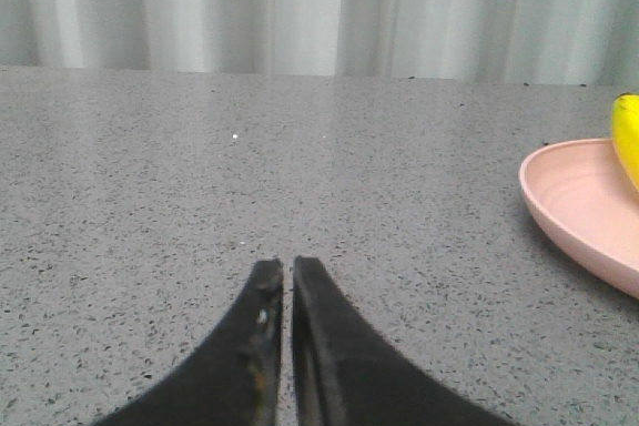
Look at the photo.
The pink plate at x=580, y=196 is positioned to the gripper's right.
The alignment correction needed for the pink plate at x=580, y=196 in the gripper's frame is 18.8 centimetres right and 6.6 centimetres down.
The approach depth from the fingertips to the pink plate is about 21.7 centimetres.
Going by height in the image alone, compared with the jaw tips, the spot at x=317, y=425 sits lower.
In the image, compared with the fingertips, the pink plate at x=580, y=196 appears higher.
